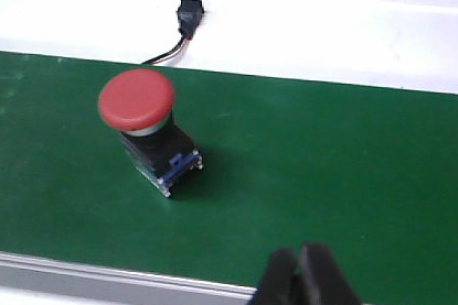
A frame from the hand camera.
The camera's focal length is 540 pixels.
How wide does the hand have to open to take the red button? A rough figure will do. About 35mm.
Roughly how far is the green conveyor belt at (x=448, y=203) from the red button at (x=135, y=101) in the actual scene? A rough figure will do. About 185mm.
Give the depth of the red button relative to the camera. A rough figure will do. About 260mm.
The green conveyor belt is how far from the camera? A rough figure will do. About 319mm.
